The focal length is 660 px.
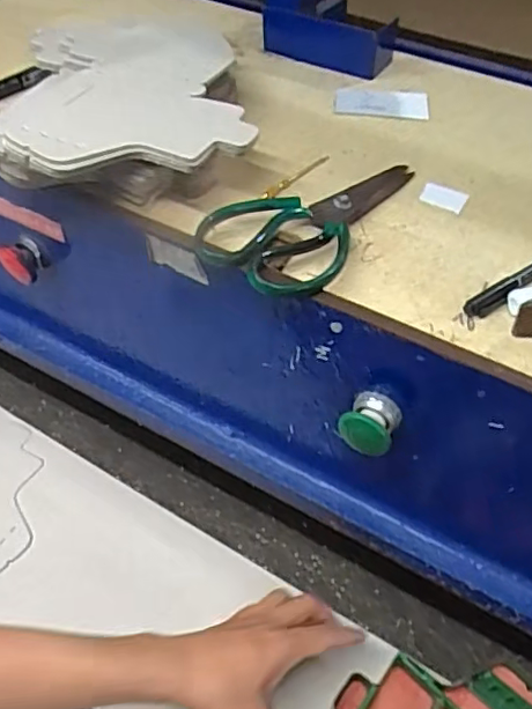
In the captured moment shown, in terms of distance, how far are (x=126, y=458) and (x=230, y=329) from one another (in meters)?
0.283

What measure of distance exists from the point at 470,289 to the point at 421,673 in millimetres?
323

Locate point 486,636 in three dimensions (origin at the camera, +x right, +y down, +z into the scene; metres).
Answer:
(0.199, 0.253, 0.601)

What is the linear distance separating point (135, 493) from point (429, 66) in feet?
1.871

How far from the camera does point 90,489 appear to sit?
690 mm

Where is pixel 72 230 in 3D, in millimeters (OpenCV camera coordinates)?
(-159, -102, 539)

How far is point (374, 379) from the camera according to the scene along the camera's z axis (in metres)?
0.455

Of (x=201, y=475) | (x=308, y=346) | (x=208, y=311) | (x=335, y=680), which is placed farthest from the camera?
(x=201, y=475)

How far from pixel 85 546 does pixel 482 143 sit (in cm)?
54.0

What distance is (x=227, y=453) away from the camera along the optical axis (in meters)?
0.578

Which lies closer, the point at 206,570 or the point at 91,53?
the point at 91,53

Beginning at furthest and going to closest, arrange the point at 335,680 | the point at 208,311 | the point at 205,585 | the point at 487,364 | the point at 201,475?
1. the point at 201,475
2. the point at 205,585
3. the point at 335,680
4. the point at 208,311
5. the point at 487,364

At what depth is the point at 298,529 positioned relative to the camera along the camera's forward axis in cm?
67.0

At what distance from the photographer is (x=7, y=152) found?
445 mm

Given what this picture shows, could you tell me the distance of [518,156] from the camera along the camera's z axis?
0.570m

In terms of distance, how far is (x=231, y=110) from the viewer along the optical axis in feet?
1.681

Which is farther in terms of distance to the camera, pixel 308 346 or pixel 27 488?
pixel 27 488

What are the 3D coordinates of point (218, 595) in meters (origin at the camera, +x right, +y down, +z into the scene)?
(-0.044, 0.221, 0.626)

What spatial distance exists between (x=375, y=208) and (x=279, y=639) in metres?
0.339

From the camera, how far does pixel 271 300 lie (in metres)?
0.438

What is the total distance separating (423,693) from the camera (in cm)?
54.7

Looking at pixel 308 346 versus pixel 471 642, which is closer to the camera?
pixel 308 346

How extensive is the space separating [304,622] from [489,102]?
53.5 cm
